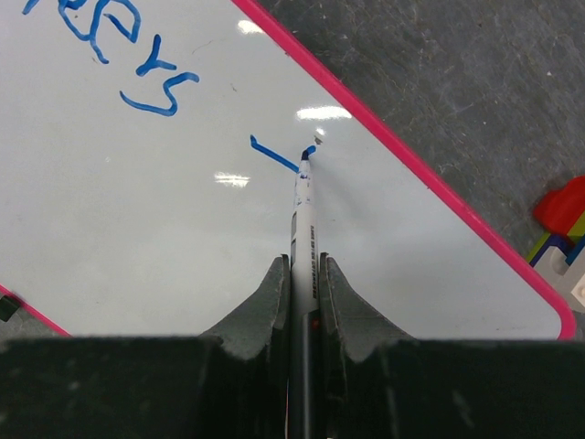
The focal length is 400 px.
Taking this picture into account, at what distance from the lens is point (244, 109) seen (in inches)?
6.94

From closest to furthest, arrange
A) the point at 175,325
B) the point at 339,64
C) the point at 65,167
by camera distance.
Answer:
the point at 65,167
the point at 175,325
the point at 339,64

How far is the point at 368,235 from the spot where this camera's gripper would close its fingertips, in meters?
0.051

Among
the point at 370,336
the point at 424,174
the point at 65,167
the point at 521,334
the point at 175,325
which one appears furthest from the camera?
the point at 175,325

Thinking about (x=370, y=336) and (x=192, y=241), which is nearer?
(x=370, y=336)

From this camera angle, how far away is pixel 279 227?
7.92 inches

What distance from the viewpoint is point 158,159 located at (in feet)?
0.664

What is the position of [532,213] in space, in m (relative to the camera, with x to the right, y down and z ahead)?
(0.252, -0.006, 0.401)

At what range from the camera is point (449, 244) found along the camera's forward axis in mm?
178

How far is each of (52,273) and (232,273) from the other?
0.447 feet

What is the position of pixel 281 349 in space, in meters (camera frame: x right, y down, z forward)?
(-0.002, 0.028, 0.084)

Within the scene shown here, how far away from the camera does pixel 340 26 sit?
0.367 metres

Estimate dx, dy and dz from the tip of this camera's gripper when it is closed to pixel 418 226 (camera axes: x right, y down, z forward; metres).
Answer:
(0.052, -0.014, 0.029)

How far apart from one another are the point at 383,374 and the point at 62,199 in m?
0.246

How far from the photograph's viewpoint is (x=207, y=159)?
0.194 metres

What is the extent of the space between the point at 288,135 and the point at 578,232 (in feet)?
1.122

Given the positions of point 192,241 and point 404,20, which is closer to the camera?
point 192,241

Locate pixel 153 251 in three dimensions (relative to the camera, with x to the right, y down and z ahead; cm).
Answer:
(-8.1, 1.9, 23.5)

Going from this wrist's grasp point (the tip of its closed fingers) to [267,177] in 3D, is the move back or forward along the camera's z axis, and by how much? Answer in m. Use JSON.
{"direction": "forward", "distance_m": 0.040}

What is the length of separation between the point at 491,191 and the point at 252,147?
30.5 cm

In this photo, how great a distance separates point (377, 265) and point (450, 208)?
0.152 ft

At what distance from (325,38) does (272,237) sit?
9.52 inches

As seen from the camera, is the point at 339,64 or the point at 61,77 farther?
the point at 339,64

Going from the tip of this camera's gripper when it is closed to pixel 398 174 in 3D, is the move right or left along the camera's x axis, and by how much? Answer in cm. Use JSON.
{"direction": "right", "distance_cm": 4.0}

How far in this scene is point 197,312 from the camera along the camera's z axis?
251mm

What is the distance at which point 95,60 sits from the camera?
0.186m

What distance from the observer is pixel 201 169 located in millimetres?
198
